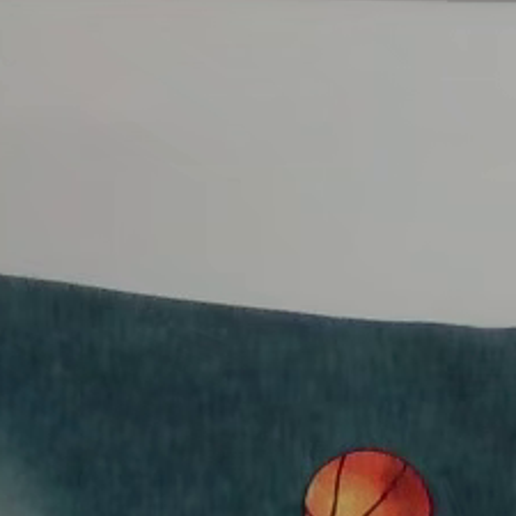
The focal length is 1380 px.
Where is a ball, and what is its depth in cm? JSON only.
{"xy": [365, 505], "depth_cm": 29.3}
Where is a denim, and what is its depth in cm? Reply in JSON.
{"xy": [19, 450], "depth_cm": 29.5}
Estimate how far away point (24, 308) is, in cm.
31.5
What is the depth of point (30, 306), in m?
0.315
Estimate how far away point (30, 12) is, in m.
0.392
